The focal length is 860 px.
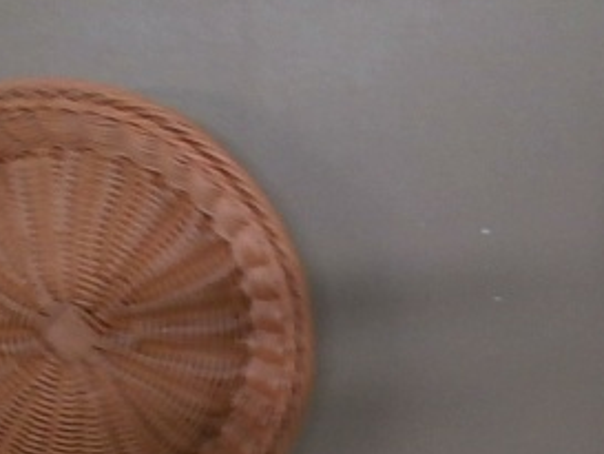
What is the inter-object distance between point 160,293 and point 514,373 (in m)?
0.23

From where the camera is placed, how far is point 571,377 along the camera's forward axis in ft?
1.79

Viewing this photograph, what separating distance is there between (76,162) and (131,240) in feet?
0.18

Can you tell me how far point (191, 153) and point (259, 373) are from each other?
0.14 m

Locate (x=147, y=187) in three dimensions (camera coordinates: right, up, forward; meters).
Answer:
(-0.092, 0.023, 0.511)

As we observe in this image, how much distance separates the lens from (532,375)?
1.788ft

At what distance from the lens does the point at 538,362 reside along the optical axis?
1.786 feet

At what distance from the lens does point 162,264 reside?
1.690 feet

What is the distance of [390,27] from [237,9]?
89 mm

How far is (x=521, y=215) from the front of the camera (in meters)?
0.53

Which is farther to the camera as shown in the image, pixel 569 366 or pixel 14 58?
pixel 569 366

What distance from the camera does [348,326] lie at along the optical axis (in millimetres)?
537

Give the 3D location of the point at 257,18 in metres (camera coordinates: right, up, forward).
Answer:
(-0.027, 0.119, 0.515)

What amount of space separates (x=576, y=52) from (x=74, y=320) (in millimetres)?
338

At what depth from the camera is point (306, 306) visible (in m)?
0.49

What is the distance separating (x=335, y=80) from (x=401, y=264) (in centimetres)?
11.7

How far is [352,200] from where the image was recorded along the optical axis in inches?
20.82

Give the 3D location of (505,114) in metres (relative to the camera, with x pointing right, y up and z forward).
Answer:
(0.120, 0.065, 0.526)

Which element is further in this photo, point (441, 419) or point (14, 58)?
point (441, 419)

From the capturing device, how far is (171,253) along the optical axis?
515mm
